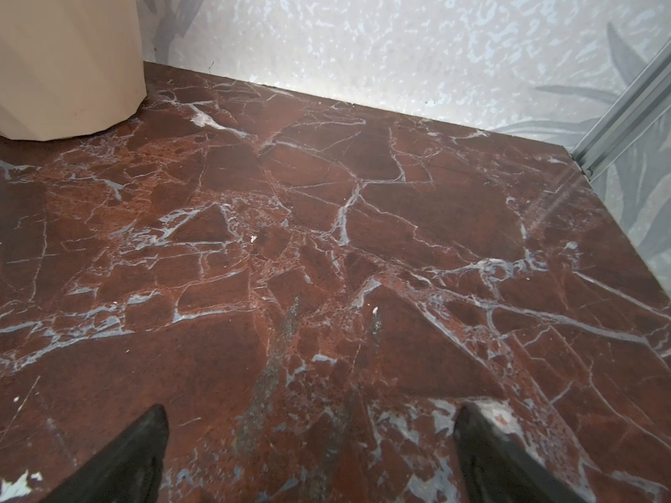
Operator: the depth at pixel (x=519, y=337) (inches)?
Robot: 8.2 in
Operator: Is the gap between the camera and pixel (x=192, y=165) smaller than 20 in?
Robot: yes
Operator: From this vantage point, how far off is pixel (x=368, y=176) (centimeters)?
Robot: 28.8 cm
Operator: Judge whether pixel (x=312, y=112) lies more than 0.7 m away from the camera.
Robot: no
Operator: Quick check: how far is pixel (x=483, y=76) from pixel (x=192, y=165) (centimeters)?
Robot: 37.2 cm
